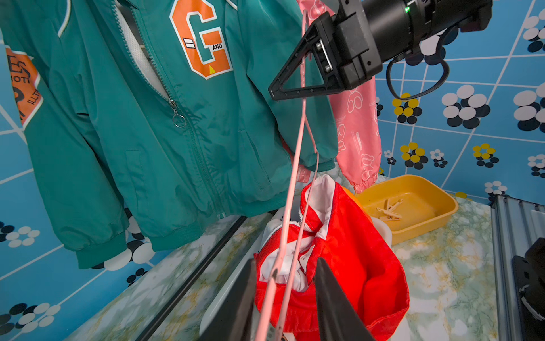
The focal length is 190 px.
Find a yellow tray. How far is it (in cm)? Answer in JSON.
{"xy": [426, 209], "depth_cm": 56.9}
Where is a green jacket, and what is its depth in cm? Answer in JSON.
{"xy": [112, 153], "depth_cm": 29.3}
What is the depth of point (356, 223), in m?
0.377
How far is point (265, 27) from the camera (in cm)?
26.2
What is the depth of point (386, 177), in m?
0.724
